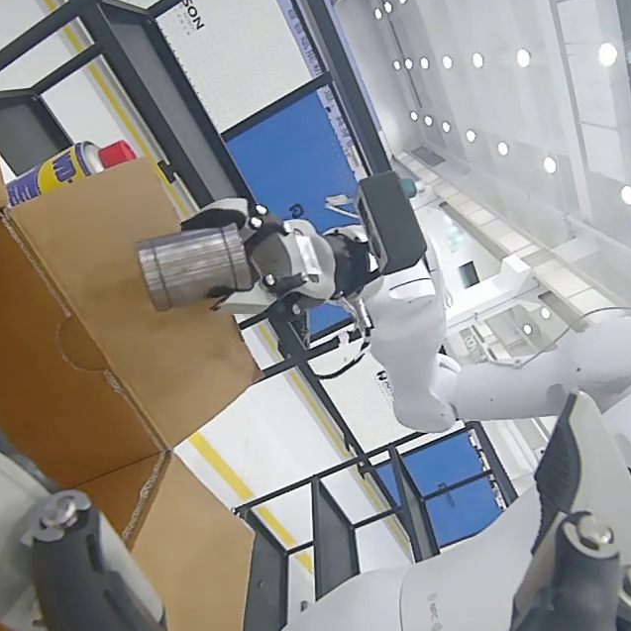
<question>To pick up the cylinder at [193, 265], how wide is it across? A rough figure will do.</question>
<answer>5 centimetres</answer>
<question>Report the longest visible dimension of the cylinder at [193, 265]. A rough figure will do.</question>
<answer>8 centimetres</answer>
